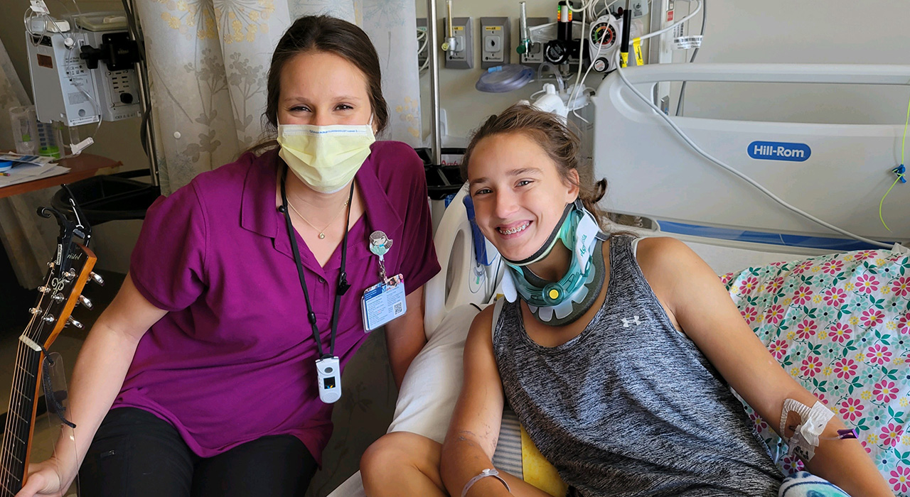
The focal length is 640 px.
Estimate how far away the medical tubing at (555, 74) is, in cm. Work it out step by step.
Edge pixels: (536, 70), (565, 88)
True size ≈ 14.5 cm
Size in pixels = √((565 − 536)² + (88 − 70)²) = 34 px
Depth = focal length × true size ÷ size in pixels = 640 × 14.5 ÷ 34 = 272.9 cm
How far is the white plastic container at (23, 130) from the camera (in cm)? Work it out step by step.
Edge pixels: (21, 105), (27, 154)
True size ≈ 21.2 cm
Size in pixels = √((27 − 21)² + (154 − 105)²) = 49 px
Depth = focal length × true size ÷ size in pixels = 640 × 21.2 ÷ 49 = 276.9 cm
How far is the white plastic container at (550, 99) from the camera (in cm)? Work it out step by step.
Edge pixels: (534, 101), (567, 117)
True size ≈ 11.0 cm
Size in pixels = √((567 − 534)² + (117 − 101)²) = 37 px
Depth = focal length × true size ÷ size in pixels = 640 × 11.0 ÷ 37 = 190.3 cm
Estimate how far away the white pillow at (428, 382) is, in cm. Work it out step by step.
Edge pixels: (462, 305), (418, 435)
True size ≈ 29.9 cm
Size in pixels = √((462 − 418)² + (435 − 305)²) = 137 px
Depth = focal length × true size ÷ size in pixels = 640 × 29.9 ÷ 137 = 139.7 cm
